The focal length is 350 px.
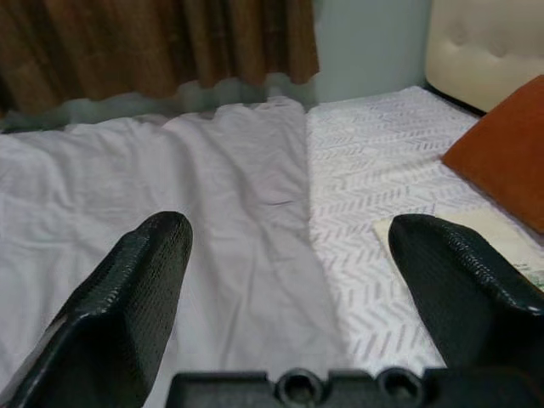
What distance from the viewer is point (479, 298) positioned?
6.6 centimetres

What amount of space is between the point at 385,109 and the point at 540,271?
653mm

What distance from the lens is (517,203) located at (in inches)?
21.30

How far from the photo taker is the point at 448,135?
822 mm

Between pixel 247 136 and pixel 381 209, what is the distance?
16.59 inches

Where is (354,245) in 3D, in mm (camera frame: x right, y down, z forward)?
(132, 72, 548)

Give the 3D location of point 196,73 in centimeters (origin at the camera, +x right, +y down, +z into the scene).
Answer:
(-21.6, -36.3, 98.3)

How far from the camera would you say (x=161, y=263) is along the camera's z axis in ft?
0.255

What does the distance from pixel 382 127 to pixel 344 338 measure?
0.640m

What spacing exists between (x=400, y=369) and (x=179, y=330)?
1.195 feet

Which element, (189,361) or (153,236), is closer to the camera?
(153,236)

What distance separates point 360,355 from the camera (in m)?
0.394

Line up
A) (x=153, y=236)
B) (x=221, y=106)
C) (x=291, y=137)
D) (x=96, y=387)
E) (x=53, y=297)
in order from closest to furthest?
(x=96, y=387) → (x=153, y=236) → (x=53, y=297) → (x=291, y=137) → (x=221, y=106)

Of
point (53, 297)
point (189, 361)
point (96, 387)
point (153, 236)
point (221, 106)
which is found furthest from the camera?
point (221, 106)

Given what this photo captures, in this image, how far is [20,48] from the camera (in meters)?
0.891

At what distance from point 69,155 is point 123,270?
0.958 m

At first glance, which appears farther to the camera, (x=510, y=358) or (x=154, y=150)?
(x=154, y=150)

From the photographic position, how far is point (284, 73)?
103.2 cm

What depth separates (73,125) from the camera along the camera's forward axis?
1042mm

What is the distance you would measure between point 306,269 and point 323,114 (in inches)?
25.60

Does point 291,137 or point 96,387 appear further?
point 291,137

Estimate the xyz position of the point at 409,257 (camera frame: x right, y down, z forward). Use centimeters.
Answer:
(3.8, 1.6, 9.5)

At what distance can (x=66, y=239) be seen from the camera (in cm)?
60.9
